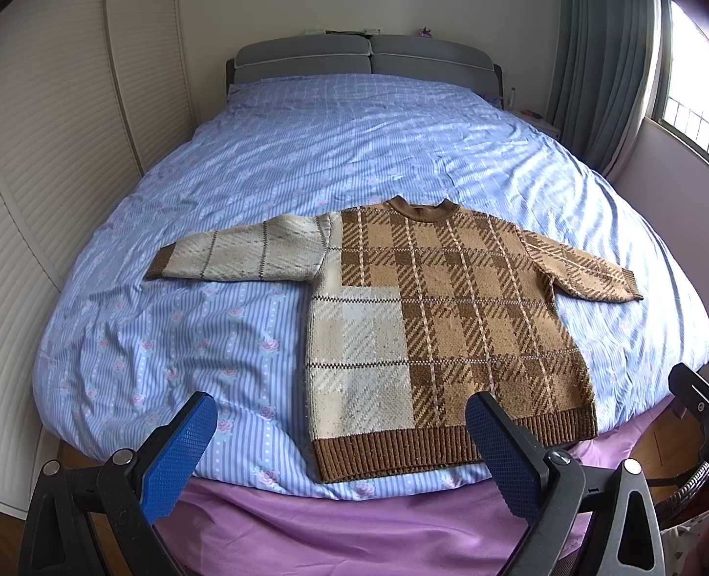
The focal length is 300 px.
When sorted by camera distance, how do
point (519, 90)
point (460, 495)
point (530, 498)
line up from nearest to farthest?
point (530, 498) → point (460, 495) → point (519, 90)

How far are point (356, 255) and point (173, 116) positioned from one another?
2.081 m

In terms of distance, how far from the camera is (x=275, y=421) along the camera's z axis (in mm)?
310

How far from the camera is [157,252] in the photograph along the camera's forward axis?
0.489 meters

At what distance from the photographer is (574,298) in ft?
1.436

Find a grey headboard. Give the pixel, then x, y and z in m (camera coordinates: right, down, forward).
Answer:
(364, 60), at (0.087, -1.489, 1.547)

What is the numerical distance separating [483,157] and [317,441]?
0.840 meters

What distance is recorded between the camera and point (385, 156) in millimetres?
713

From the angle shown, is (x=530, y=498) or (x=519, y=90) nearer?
(x=530, y=498)

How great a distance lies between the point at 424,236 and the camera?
502 millimetres

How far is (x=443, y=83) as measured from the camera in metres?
1.499

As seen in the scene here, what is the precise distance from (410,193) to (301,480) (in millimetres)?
533

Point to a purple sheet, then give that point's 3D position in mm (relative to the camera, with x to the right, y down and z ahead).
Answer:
(369, 538), at (19, 252, 227)

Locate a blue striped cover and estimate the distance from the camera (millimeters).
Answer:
(345,147), 750 millimeters

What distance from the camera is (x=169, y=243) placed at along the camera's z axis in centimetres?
50.7

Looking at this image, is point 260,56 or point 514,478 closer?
point 514,478

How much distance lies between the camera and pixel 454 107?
1265 millimetres

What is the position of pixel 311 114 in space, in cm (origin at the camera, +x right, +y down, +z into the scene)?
(-16.2, -69.6, 105.0)

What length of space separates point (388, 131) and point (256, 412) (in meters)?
0.870

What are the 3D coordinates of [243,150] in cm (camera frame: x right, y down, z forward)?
(-31.9, -40.8, 77.3)
